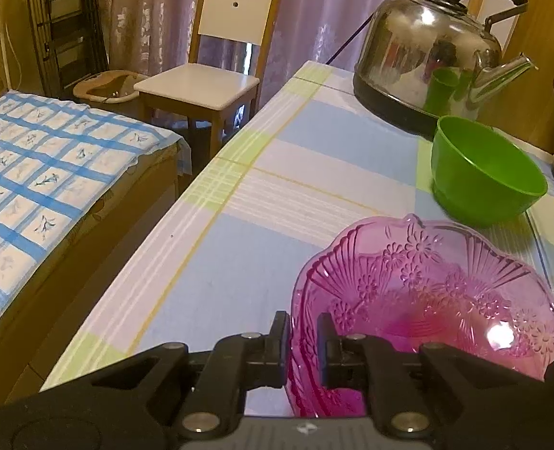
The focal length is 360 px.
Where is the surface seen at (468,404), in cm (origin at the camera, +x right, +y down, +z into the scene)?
(3.7, 3.6, 5.7)

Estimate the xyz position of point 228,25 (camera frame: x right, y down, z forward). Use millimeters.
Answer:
(-224, -851, 1351)

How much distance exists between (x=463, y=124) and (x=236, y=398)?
0.450 m

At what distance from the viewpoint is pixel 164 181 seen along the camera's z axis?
97.0 centimetres

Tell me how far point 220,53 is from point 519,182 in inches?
57.84

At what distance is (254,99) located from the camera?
1516 mm

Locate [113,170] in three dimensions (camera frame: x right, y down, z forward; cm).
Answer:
(-38.2, -12.7, 76.8)

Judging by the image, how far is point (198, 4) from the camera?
1.328 metres

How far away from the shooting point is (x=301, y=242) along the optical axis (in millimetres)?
316

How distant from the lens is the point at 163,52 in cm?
157.1

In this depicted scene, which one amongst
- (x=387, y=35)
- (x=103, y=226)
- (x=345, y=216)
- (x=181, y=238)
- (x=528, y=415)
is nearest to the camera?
(x=528, y=415)

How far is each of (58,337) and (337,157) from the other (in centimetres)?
71.7

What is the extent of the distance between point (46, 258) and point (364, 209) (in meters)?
0.589

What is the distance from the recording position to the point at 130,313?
0.237 m

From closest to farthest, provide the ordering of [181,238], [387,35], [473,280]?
[473,280] → [181,238] → [387,35]

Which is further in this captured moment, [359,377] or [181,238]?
[181,238]

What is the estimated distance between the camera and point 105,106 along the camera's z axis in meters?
1.426

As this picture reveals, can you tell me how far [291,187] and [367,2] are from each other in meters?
1.254

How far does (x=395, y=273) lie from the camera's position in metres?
0.211

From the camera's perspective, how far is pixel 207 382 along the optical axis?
7.4 centimetres

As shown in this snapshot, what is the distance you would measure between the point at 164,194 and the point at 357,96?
65.9cm

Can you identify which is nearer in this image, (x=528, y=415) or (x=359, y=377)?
(x=528, y=415)

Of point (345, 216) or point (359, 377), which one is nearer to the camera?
point (359, 377)
